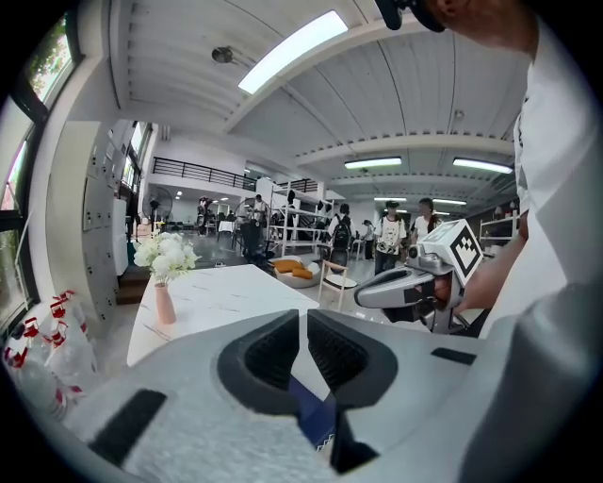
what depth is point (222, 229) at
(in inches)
Roughly 167 in

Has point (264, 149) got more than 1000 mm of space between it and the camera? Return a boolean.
True

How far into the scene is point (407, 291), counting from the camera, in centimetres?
Roughly 14 cm

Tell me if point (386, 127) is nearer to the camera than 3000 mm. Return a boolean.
True

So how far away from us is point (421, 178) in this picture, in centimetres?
Roughly 298 cm

